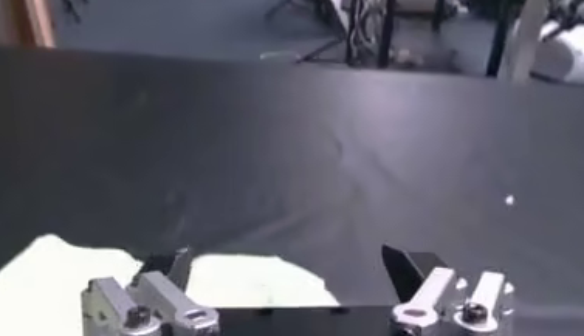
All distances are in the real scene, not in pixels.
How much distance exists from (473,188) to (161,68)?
34.1cm

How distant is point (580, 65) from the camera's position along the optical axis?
7.880 ft

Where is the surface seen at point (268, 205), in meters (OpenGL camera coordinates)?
(-0.017, -0.026, -0.358)

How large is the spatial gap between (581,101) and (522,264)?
0.886 feet

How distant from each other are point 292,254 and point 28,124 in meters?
0.276

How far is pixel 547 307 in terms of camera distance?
0.295 m

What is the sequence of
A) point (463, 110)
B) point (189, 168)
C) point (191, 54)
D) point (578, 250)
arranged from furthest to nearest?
point (191, 54)
point (463, 110)
point (189, 168)
point (578, 250)

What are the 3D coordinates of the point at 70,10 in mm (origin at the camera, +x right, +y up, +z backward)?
(-1471, 1046, -3246)

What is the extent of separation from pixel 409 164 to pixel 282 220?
123mm

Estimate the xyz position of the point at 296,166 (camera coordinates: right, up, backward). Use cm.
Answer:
(0.3, 0.2, -40.0)

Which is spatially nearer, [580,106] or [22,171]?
[22,171]

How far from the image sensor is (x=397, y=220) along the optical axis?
352 mm

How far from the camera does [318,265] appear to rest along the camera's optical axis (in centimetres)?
31.4

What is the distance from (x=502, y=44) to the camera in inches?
86.29

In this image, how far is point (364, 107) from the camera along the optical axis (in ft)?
1.599

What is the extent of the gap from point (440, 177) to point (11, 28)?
1169mm

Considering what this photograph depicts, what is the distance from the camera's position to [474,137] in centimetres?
44.8

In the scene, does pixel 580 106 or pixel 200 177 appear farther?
pixel 580 106

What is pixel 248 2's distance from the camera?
3.623 m

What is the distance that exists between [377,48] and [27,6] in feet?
5.240

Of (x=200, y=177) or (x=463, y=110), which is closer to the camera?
(x=200, y=177)

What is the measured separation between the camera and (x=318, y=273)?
30.9 cm

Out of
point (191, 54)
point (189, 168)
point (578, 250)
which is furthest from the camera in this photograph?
point (191, 54)
